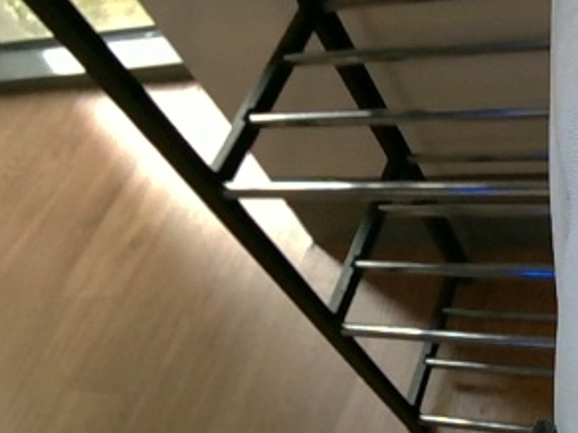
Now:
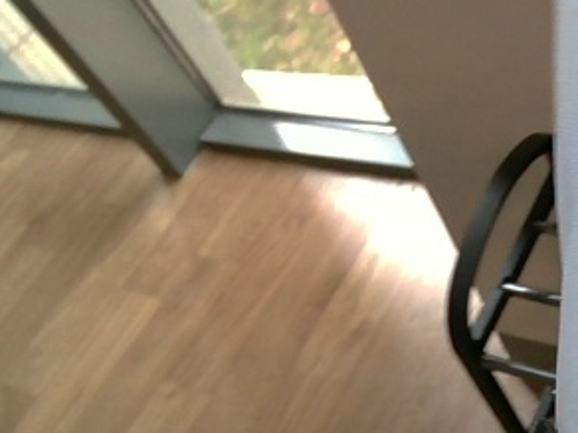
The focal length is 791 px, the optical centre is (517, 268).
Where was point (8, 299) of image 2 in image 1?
out of view
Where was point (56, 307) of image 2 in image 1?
out of view
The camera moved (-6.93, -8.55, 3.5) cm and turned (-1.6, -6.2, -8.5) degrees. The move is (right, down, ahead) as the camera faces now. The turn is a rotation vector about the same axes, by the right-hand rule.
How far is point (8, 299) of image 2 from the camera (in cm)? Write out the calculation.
Match in image 1: out of view, so can't triangulate
Depth ≈ 149.1 cm
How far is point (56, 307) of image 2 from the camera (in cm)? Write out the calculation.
Match in image 1: out of view, so can't triangulate
Depth ≈ 144.2 cm
